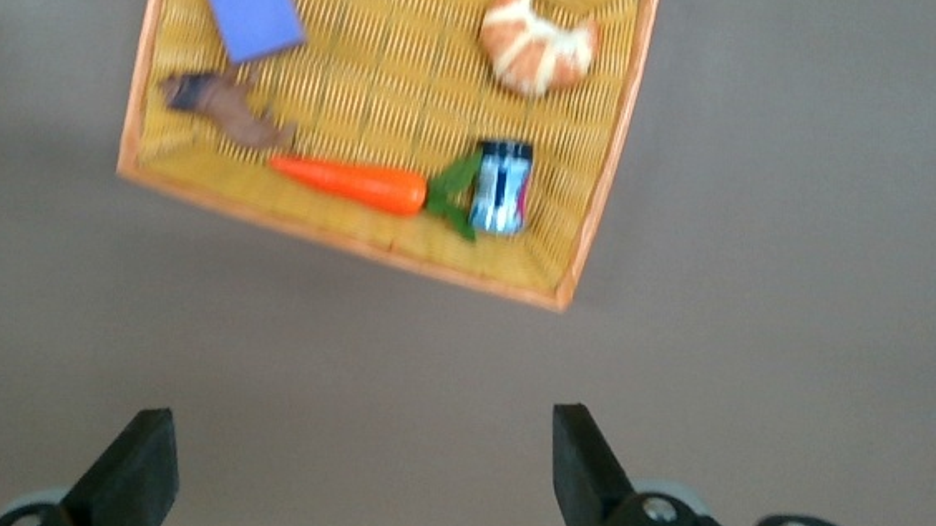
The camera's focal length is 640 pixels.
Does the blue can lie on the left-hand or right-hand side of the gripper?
right
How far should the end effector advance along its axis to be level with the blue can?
14.9 in
